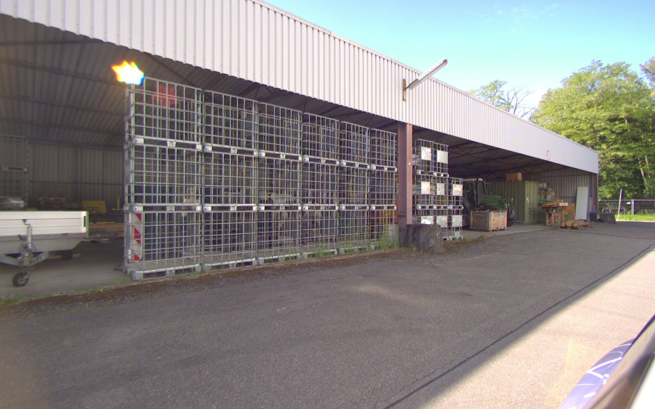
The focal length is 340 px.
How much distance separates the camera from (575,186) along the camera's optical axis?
98.5 ft

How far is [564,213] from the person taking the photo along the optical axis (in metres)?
24.6

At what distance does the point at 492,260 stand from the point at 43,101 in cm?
1496

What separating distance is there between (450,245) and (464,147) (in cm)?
1468

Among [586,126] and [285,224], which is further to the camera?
[586,126]

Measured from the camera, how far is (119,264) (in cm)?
684

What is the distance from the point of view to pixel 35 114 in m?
12.9

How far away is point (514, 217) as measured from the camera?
21097 mm

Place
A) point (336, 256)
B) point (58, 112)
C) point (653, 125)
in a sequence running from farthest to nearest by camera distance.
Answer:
point (653, 125)
point (58, 112)
point (336, 256)

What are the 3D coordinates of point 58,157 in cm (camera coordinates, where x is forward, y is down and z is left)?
(1641, -220, 1302)

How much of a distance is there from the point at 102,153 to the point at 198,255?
1476cm

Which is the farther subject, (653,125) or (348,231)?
(653,125)

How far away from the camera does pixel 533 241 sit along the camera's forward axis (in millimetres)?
12865

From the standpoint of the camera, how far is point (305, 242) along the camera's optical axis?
31.8 ft

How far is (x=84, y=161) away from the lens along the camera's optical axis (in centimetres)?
1710

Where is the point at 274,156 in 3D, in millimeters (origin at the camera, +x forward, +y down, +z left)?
(8181, -1117, 1263)

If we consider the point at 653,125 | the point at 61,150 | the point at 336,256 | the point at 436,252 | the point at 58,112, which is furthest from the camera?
the point at 653,125

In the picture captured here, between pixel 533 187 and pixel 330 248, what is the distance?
20395 millimetres

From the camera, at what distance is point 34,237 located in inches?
243

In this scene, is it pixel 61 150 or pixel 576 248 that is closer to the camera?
pixel 576 248

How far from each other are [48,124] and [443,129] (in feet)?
51.4

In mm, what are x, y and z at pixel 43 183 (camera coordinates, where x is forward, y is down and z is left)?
(16040, -974, 13399)

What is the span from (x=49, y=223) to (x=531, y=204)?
1007 inches
